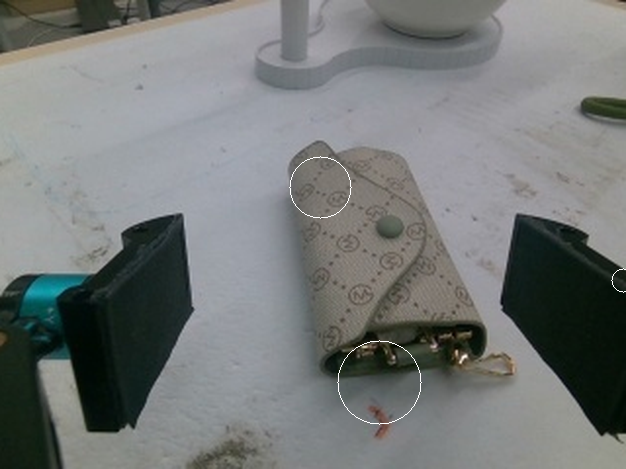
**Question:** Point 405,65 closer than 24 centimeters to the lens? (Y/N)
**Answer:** N

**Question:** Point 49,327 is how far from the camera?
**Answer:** 7.5 centimeters

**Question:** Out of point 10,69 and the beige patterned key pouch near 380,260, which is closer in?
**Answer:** the beige patterned key pouch near 380,260

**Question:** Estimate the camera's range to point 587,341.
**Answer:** 7.8 centimeters

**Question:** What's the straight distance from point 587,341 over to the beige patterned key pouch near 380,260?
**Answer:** 8.1 centimeters

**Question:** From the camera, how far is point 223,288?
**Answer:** 17.8 centimeters

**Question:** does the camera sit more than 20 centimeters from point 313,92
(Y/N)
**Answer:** Y

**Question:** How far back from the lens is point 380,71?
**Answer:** 33.7 centimeters

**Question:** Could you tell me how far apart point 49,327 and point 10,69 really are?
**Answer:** 32.7 centimeters

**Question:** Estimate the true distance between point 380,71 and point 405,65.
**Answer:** 2.4 centimeters

